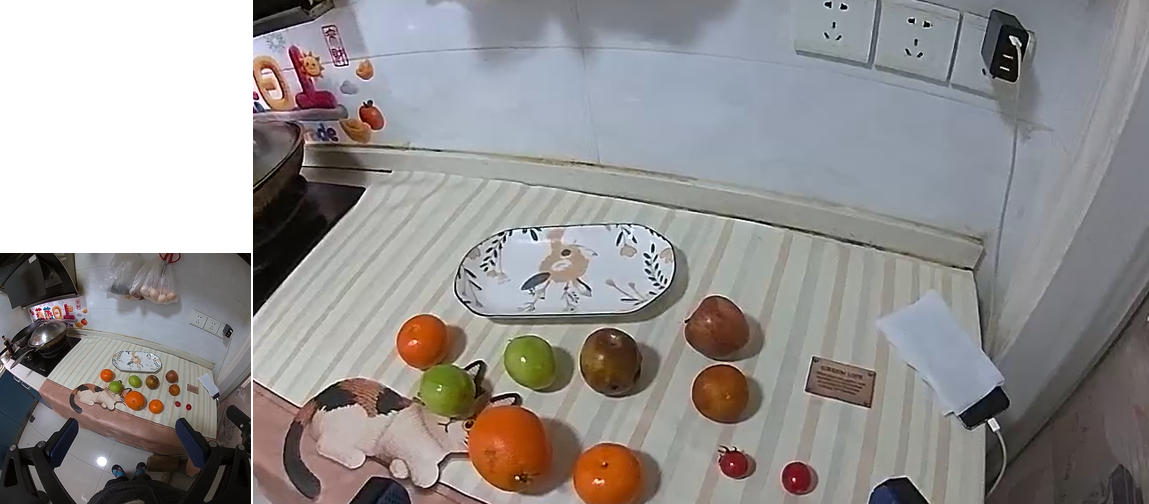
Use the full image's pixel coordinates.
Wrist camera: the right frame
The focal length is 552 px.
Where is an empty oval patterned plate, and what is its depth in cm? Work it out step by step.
Pixel: (502, 300)
Endpoints: (455, 278), (680, 268)
Size in the image = √((680 − 455)² + (278 − 268)²) = 225 px
Actual size ≈ 28.1 cm
Depth = focal length × actual size / size in the image = 552 × 28.1 / 225 = 68.9 cm
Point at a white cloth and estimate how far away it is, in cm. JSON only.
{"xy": [944, 357], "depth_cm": 53.9}
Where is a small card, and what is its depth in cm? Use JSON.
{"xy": [838, 381], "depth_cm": 55.1}
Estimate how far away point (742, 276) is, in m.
0.659
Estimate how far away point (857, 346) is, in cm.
57.8
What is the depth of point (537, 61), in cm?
66.3
